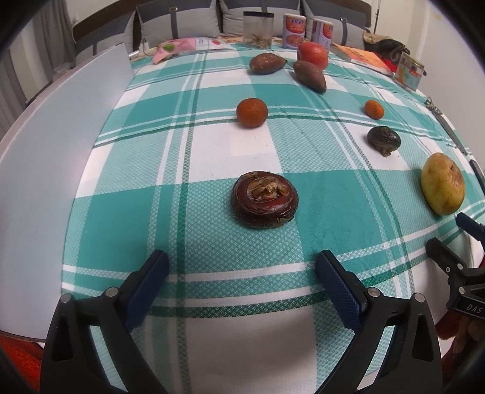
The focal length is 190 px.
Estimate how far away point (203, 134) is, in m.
0.177
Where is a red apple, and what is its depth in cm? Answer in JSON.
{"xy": [312, 52], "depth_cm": 24.2}
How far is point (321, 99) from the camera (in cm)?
21.9
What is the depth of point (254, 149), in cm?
16.3
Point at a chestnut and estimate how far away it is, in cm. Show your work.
Position in the image: (263, 198)
Edge pixels: (231, 199), (298, 199)
Size in pixels = 298 - 231 = 67 px
Real size ≈ 4.4 cm
Depth = focal length · real size / size in pixels = 190 · 4.4 / 67 = 12.5 cm
